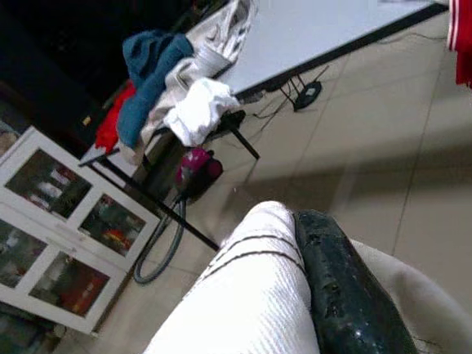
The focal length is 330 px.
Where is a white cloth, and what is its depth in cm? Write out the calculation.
Pixel: (195, 116)
Edges: (176, 134), (225, 85)
Size in pixels = √((225 - 176)² + (134 - 85)²) = 69 px
True size ≈ 14.5 cm
Distance from the camera = focal length · true size / size in pixels = 330 · 14.5 / 69 = 69.3 cm
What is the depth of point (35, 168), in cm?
146.7
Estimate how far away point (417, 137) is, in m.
1.142
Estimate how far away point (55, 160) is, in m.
1.506
